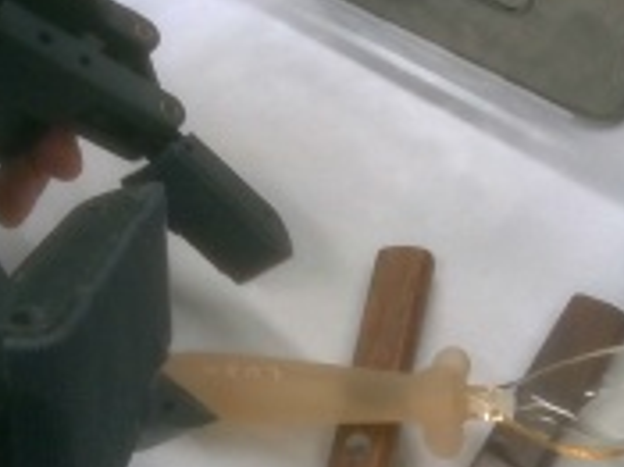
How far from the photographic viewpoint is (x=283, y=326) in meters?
0.22

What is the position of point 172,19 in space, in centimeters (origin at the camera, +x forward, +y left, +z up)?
(32.6, 5.9, 9.1)

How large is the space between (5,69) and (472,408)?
0.13 m

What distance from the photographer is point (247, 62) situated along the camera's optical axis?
300 millimetres

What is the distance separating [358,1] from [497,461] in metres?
0.20

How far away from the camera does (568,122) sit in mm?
255

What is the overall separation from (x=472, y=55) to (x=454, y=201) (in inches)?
2.61

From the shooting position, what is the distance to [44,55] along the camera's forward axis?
0.557 feet

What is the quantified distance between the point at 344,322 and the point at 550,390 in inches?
2.33

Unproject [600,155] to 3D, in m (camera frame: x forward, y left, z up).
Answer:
(0.244, -0.092, 0.025)

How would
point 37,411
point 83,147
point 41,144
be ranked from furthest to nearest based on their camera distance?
1. point 83,147
2. point 41,144
3. point 37,411

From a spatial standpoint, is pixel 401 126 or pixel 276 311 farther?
pixel 401 126

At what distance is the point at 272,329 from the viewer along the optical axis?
0.717ft

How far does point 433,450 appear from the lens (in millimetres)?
173

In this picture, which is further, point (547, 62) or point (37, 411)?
point (547, 62)

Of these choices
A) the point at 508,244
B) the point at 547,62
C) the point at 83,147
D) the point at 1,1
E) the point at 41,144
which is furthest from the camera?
the point at 83,147

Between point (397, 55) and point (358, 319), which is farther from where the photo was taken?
point (397, 55)

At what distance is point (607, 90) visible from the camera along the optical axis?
9.44 inches

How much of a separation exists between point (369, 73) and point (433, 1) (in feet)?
0.11

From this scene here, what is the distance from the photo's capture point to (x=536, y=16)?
0.24 m

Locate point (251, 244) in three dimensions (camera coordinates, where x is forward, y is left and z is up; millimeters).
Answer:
(198, 15, -2)

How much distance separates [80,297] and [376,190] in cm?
18.0

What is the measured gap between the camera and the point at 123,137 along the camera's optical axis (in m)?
0.19
